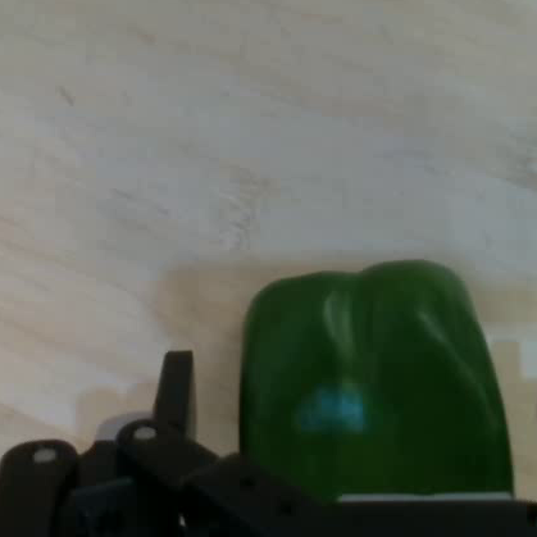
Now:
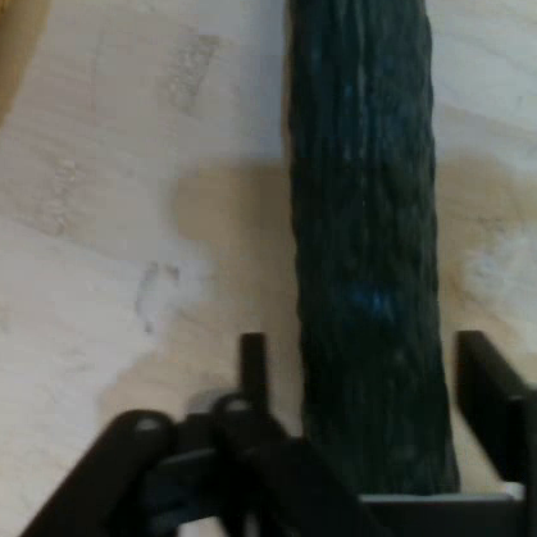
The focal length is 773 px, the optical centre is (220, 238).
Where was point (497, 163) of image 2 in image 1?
out of view
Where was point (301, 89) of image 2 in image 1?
out of view
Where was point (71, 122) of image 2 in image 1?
out of view
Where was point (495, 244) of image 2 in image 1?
out of view
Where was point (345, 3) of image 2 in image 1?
out of view
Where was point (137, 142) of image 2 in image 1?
out of view
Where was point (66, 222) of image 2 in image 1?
out of view
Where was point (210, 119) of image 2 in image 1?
out of view
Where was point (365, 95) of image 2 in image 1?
out of view
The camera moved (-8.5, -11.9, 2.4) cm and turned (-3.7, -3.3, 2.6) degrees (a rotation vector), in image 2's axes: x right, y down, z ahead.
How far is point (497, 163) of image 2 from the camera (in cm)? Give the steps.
Match in image 1: out of view, so can't triangulate
Depth by eye ≈ 21.3 cm
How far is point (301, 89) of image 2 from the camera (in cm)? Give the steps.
Match in image 1: out of view, so can't triangulate
Depth by eye ≈ 18.2 cm
